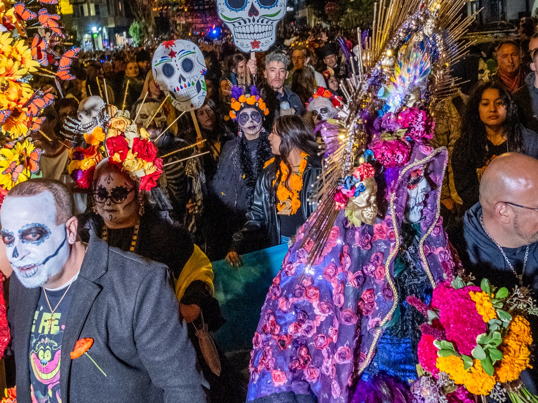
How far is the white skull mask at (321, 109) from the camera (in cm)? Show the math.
Opposite edges: (310, 101), (334, 117)
Real size ≈ 26.7 cm
Apparent size = sqrt((334 - 310)^2 + (117 - 101)^2) = 29 px
Focal length ≈ 590 px
Distance from the camera = focal length * real size / apparent size = 590 * 26.7 / 29 = 543.2 cm
